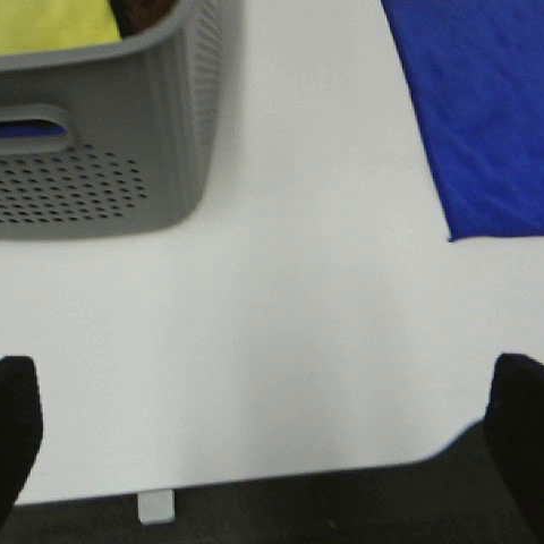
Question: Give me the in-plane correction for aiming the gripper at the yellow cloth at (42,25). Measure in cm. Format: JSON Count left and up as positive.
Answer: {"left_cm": 15.5, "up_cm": 7.8}

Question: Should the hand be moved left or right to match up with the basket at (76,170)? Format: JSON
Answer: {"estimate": "left"}

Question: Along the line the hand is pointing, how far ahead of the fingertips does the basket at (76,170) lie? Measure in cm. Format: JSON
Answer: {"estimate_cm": 23.8}

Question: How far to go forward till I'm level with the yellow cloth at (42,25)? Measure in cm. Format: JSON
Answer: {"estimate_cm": 33.7}

